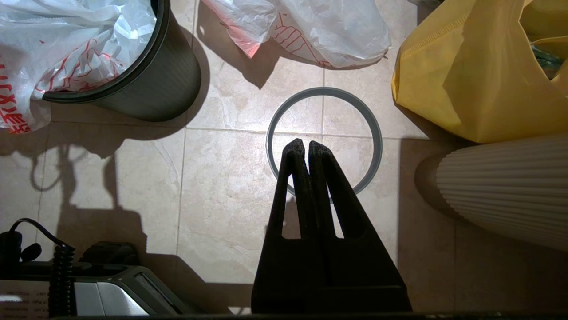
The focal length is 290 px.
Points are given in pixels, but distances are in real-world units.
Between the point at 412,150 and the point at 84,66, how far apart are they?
61.7 cm

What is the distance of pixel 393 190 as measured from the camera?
2.048ft

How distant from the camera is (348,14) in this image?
52.1cm

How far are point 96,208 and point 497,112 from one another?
2.538 feet

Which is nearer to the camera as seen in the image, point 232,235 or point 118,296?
point 118,296

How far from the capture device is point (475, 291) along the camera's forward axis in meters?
0.611

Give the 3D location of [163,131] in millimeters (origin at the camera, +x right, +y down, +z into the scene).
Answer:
(-267, -62, 632)

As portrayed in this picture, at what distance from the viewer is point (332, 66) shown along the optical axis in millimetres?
621

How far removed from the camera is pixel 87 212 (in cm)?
61.6

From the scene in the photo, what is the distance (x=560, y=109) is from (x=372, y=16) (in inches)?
13.52

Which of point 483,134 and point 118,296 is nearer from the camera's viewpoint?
point 118,296

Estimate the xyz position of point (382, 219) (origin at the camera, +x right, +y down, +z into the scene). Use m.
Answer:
(0.217, 0.132, 0.619)

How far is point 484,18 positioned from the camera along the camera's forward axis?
1.367 feet

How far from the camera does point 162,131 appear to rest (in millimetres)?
632

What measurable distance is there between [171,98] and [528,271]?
84.2cm

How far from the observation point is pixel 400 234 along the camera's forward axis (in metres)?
0.618

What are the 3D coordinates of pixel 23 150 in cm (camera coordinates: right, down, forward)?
(-57.3, -2.1, 62.4)

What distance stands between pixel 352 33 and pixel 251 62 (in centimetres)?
22.7

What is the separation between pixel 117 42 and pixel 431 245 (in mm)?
694

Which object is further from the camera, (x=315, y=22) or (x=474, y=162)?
(x=315, y=22)

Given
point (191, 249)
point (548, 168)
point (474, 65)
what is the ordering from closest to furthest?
point (548, 168) → point (474, 65) → point (191, 249)

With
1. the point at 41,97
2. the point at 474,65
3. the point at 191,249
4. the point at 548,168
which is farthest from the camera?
the point at 191,249

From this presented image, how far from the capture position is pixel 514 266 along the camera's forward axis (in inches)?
24.32
